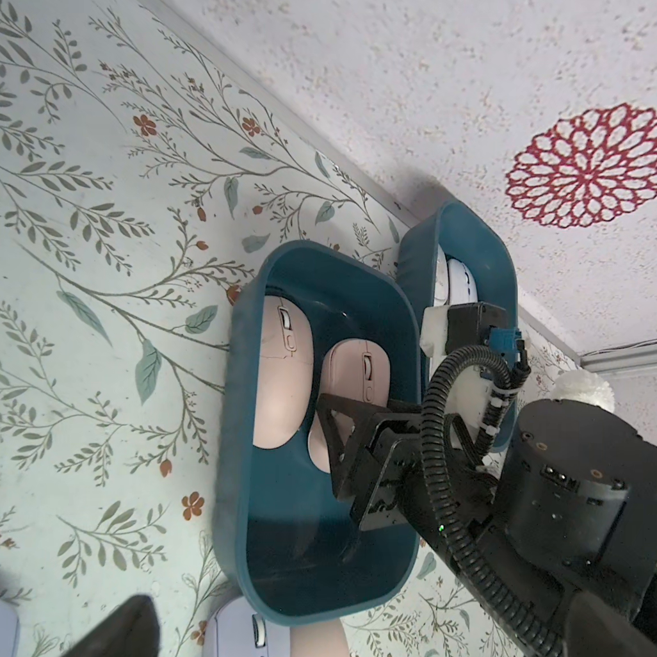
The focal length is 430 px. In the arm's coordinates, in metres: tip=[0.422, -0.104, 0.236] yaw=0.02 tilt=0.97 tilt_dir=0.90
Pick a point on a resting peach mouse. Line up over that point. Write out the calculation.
Resting peach mouse: pixel (282, 372)
Going straight down, the gripper lands at: (109, 526)
Error right in the image ~ 0.090 m
Error up in the image ~ 0.096 m
Image right, in the arm's axes = (cos(yaw), sin(yaw)) = (cos(0.02), sin(0.02)) = (1.000, 0.020)
Image up, in the arm's axes = (-sin(yaw), cos(yaw)) = (-0.020, 1.000)
Move = error right * image right + error up * image up = 0.090 * (1.000, 0.020) + 0.096 * (-0.020, 1.000) = (0.088, 0.098) m
Goal = tip + move = (0.422, -0.104) + (0.088, 0.098) = (0.510, -0.006) m
Distance to move = sqrt(0.088**2 + 0.098**2) = 0.132 m
Lined up already (within 0.02 m)? 0.132 >= 0.02, so no
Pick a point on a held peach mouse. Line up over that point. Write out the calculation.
Held peach mouse: pixel (355, 372)
Going straight down, the gripper lands at: (109, 526)
Error right in the image ~ 0.156 m
Error up in the image ~ 0.106 m
Image right, in the arm's axes = (cos(yaw), sin(yaw)) = (cos(0.02), sin(0.02)) = (1.000, 0.020)
Image up, in the arm's axes = (-sin(yaw), cos(yaw)) = (-0.020, 1.000)
Move = error right * image right + error up * image up = 0.156 * (1.000, 0.020) + 0.106 * (-0.020, 1.000) = (0.154, 0.109) m
Goal = tip + move = (0.422, -0.104) + (0.154, 0.109) = (0.576, 0.005) m
Distance to move = sqrt(0.154**2 + 0.109**2) = 0.189 m
Lined up already (within 0.02 m)? 0.189 >= 0.02, so no
